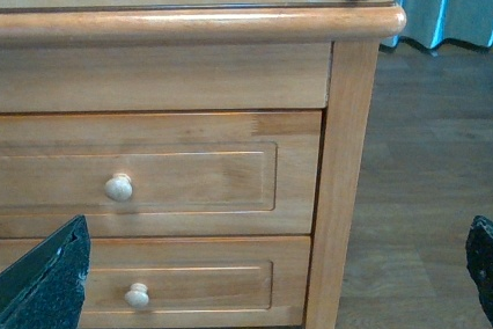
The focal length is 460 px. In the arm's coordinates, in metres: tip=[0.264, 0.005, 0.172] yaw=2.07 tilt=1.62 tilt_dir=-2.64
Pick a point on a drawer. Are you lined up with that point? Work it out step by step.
Drawer: pixel (117, 175)
Spot straight below the gripper: below the image
Error right in the image ≈ -0.122 m
Error up in the image ≈ 0.286 m
Image right, in the arm's axes = (cos(yaw), sin(yaw)) = (cos(2.07), sin(2.07)) = (-0.479, 0.878)
Image up, in the arm's axes = (-sin(yaw), cos(yaw)) = (-0.878, -0.479)
Move = error right × image right + error up × image up = -0.122 × (-0.479, 0.878) + 0.286 × (-0.878, -0.479) = (-0.193, -0.244) m
Goal = tip + move = (0.264, 0.005) + (-0.193, -0.244) = (0.071, -0.239) m
Length of the move = √((-0.193)² + (-0.244)²) = 0.311 m
Lined up (within 0.02 m)? 0.311 ≥ 0.02, so no
